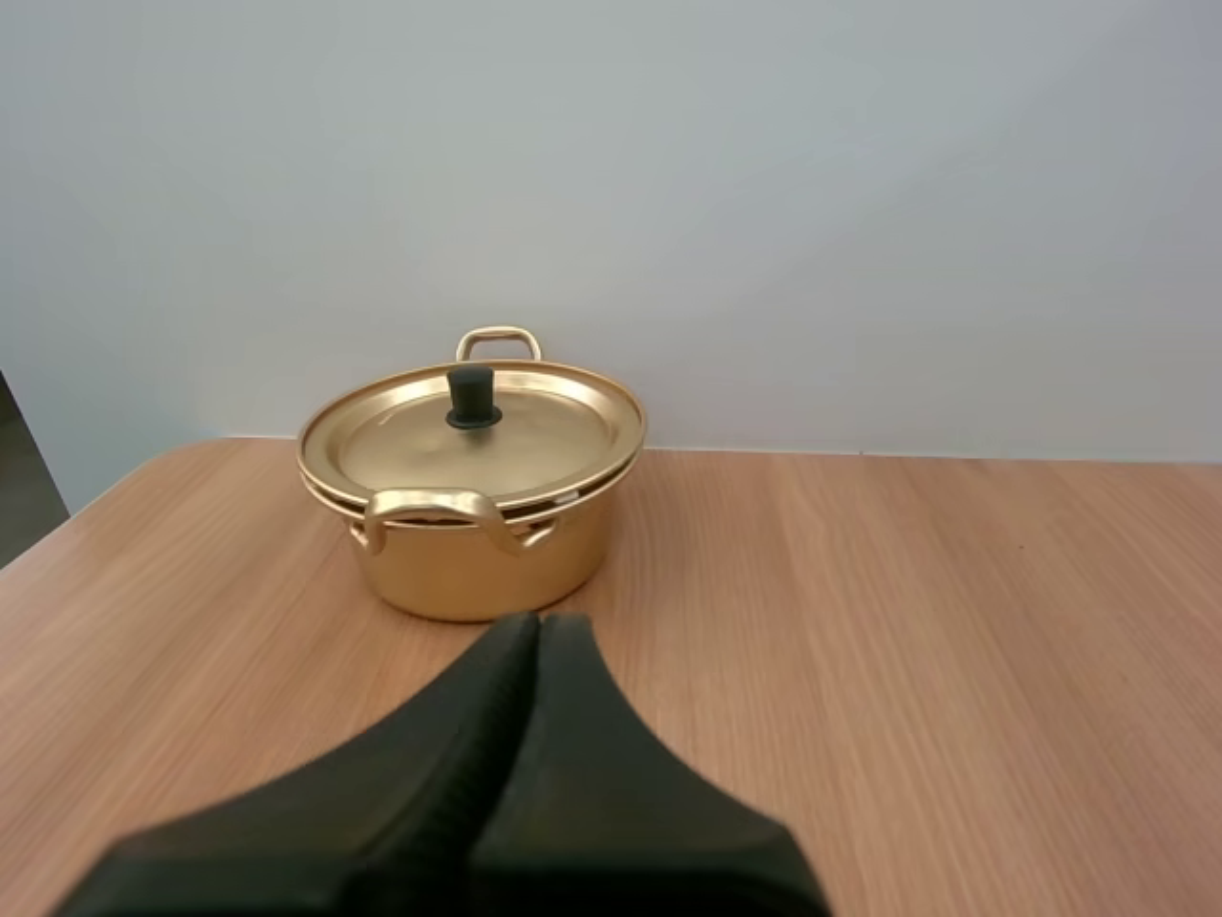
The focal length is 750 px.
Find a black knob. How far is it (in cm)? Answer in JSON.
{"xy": [472, 411], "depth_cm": 36.3}
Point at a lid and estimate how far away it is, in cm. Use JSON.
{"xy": [520, 430], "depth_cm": 36.5}
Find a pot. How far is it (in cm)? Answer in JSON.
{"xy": [468, 476], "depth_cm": 32.2}
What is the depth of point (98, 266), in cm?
47.0
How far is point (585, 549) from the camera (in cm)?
35.6
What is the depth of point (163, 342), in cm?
49.5
